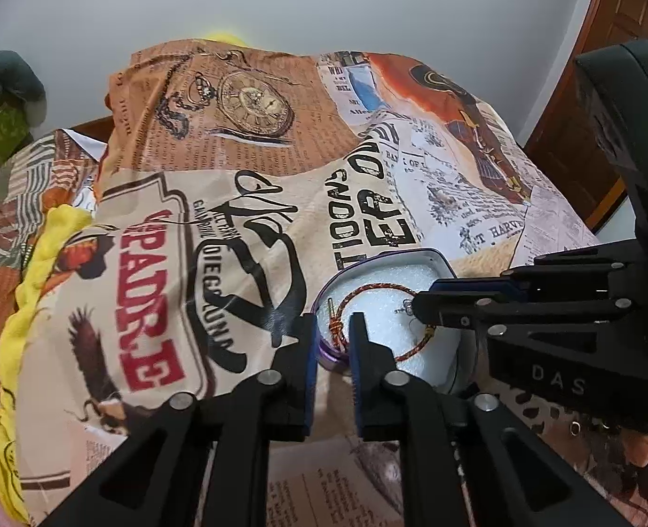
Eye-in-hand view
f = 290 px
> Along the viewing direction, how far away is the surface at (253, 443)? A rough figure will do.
Around 6 centimetres.
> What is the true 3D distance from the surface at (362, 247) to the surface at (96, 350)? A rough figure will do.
Around 20 centimetres.
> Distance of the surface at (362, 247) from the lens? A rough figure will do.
Around 22 centimetres.
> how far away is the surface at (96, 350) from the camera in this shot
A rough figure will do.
Around 13 centimetres.
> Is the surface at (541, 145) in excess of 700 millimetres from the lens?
Yes.
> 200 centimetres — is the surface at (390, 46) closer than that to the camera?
Yes.
